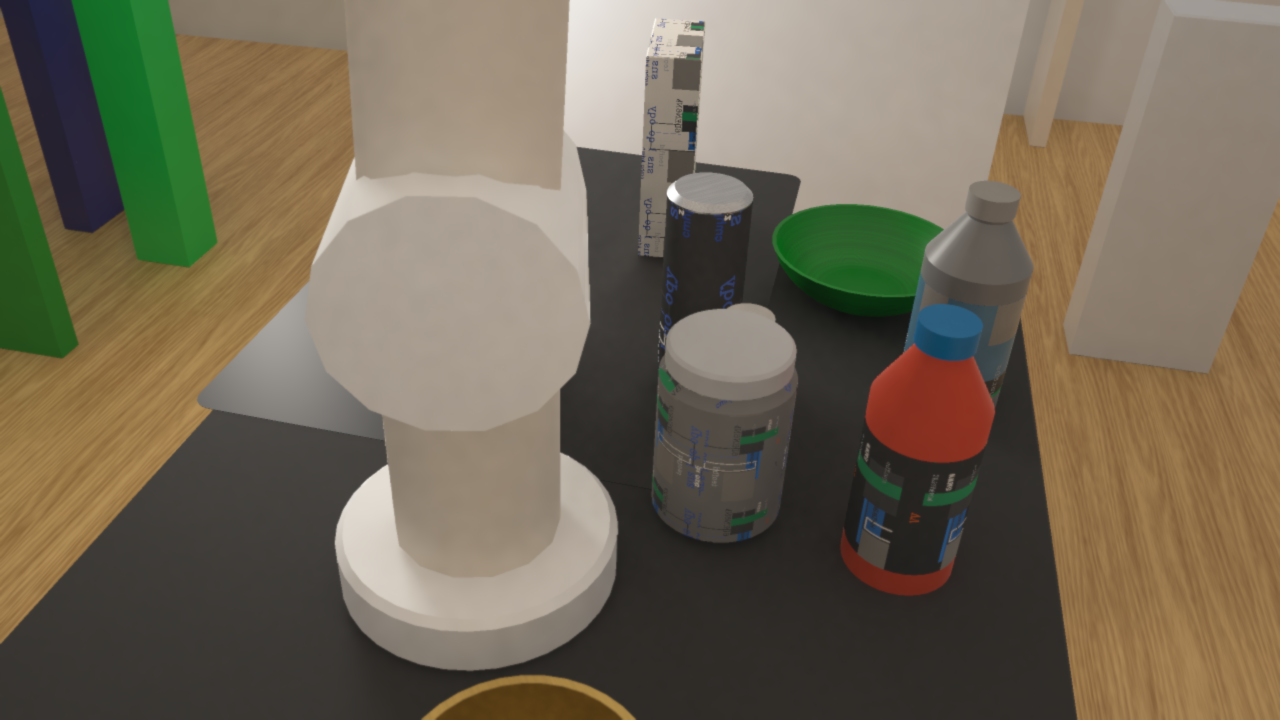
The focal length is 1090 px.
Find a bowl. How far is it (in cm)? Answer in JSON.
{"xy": [855, 256], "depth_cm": 87.0}
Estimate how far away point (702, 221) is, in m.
0.655
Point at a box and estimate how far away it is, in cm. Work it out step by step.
Location: (668, 121)
Edges: (660, 256), (677, 20)
Apparent size = √((677 − 660)² + (256 − 20)²) = 237 px
Actual size ≈ 18.0 cm
Depth = focal length × actual size / apparent size = 1090 × 18.0 / 237 = 82.8 cm
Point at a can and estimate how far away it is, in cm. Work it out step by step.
Location: (703, 247)
Edges: (663, 267), (745, 272)
Apparent size = √((745 − 663)² + (272 − 267)²) = 82 px
Actual size ≈ 5.1 cm
Depth = focal length × actual size / apparent size = 1090 × 5.1 / 82 = 67.8 cm
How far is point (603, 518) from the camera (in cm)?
56.7
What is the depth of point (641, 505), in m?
0.629
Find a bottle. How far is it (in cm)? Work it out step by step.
Location: (919, 457)
Edges: (861, 434), (980, 463)
Apparent size = √((980 − 861)² + (463 − 434)²) = 122 px
Actual size ≈ 5.9 cm
Depth = focal length × actual size / apparent size = 1090 × 5.9 / 122 = 52.7 cm
